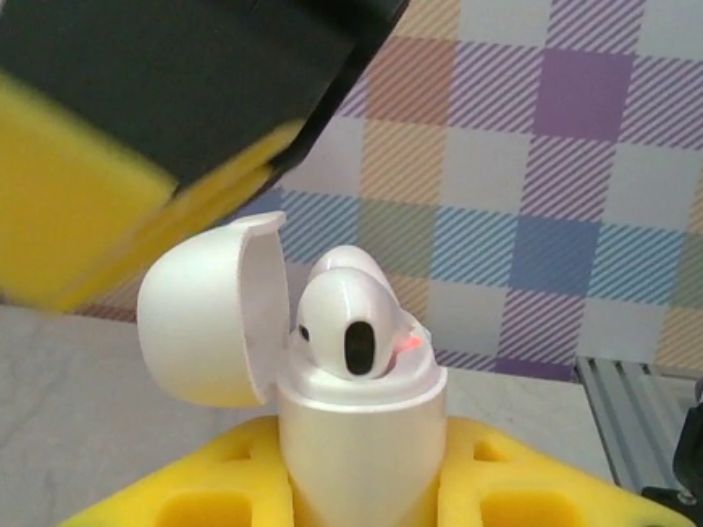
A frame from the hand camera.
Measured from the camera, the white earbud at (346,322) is 69 mm away.
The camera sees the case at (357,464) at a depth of 69 mm.
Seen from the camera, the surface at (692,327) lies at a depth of 703 mm.
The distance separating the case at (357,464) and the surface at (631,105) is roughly 649 mm.
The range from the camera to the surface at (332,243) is 730 mm.
